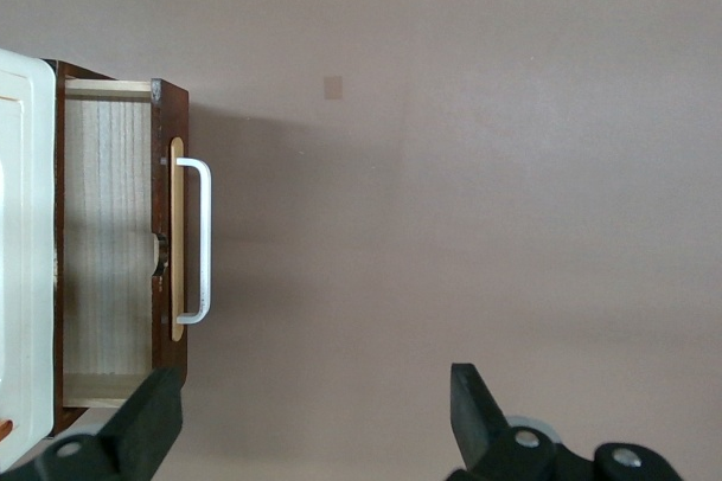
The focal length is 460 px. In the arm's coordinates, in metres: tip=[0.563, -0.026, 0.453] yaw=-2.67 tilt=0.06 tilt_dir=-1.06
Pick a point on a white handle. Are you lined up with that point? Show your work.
White handle: pixel (189, 318)
Spot straight below the gripper: (335, 208)
Error right in the image ~ -0.151 m
Error up in the image ~ -0.097 m
Image right, in the arm's axes = (cos(yaw), sin(yaw)) = (cos(-2.67), sin(-2.67)) = (-0.891, -0.454)
Image up, in the arm's axes = (-sin(yaw), cos(yaw)) = (0.454, -0.891)
Move = error right * image right + error up * image up = -0.151 * (-0.891, -0.454) + (-0.097) * (0.454, -0.891) = (0.091, 0.155) m
Target = tip + move = (0.563, -0.026) + (0.091, 0.155) = (0.654, 0.129) m
Length of the move = sqrt(0.091**2 + 0.155**2) = 0.180 m
Lined up (within 0.02 m)? 0.180 >= 0.02, so no
